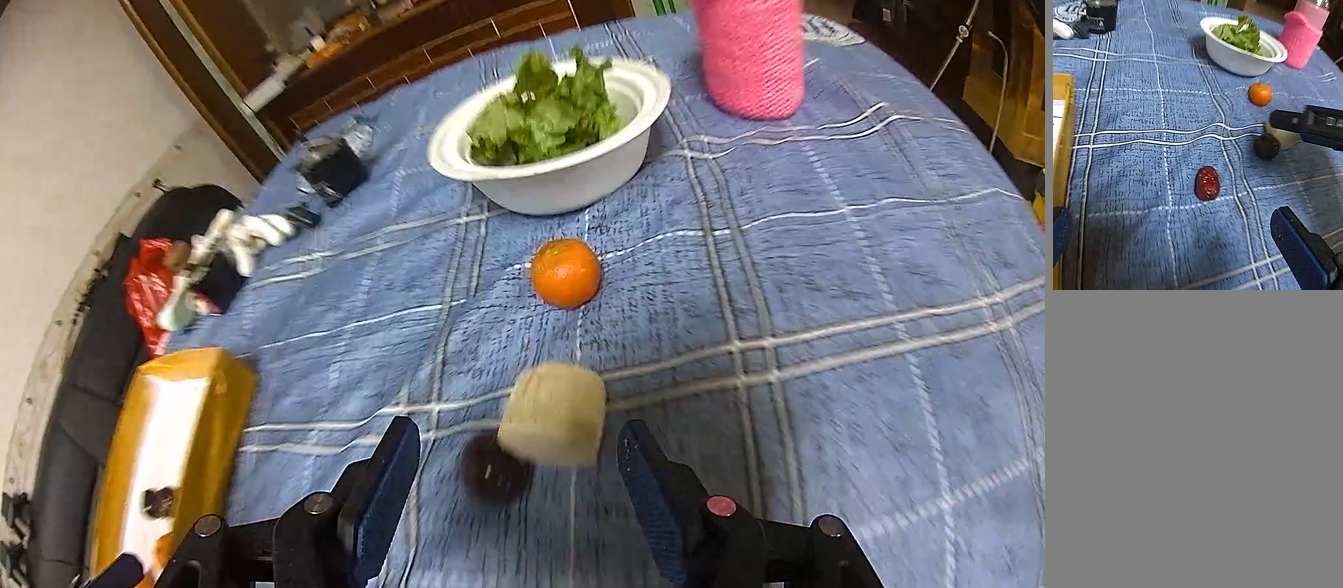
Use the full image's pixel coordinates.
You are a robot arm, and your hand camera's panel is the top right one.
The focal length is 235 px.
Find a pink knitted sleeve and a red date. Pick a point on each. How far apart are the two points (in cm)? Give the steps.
Pink knitted sleeve: at (1304, 38), depth: about 37.1 cm
Red date: at (1207, 184), depth: about 19.3 cm
Gap across the image: about 32.4 cm
Depth gap = 37.1 - 19.3 = 17.8 cm
Straight-line distance = sqrt(gap across the image^2 + depth gap^2) = sqrt(32.4^2 + 17.8^2) = 37.0 cm
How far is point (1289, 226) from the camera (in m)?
0.09
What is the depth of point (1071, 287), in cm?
12.8
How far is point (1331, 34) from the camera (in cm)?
251.8
